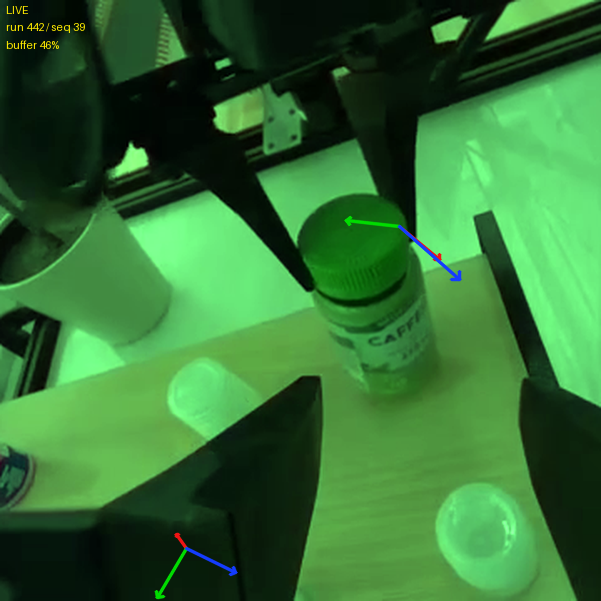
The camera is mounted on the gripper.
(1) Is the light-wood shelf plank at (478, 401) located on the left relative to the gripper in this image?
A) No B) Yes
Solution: A) No
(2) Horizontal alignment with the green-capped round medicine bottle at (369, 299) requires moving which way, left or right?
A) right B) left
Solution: B) left
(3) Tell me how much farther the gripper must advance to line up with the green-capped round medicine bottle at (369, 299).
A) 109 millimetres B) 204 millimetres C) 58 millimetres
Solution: A) 109 millimetres
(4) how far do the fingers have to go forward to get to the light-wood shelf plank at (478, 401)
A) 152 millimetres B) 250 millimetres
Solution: A) 152 millimetres
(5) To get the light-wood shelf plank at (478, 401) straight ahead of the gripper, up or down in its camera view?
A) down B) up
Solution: A) down
